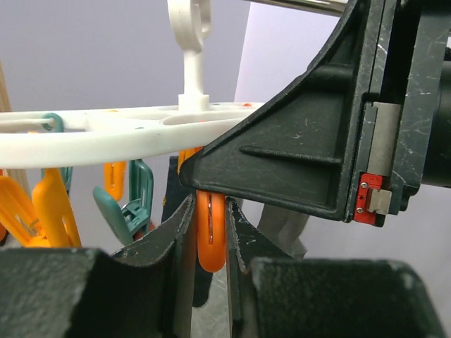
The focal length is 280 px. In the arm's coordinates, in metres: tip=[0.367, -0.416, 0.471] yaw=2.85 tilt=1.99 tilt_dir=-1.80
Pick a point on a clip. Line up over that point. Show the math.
Clip: at (210, 239)
Where the gripper would land: (213, 203)
Error right in the image: about 0.000 m
Error up in the image: about -0.016 m
Image right, in the arm's axes = (cos(yaw), sin(yaw)) = (cos(2.85), sin(2.85)) = (-0.958, 0.287)
Image up, in the arm's axes = (-sin(yaw), cos(yaw)) = (-0.287, -0.958)
Move = error right * image right + error up * image up = 0.000 * (-0.958, 0.287) + (-0.016) * (-0.287, -0.958) = (0.005, 0.015) m
Target = tip + move = (0.367, -0.416) + (0.005, 0.015) = (0.372, -0.401) m
Length of the move = sqrt(0.005^2 + 0.015^2) = 0.016 m
Lined up already (within 0.02 m)? 0.016 < 0.02, so yes
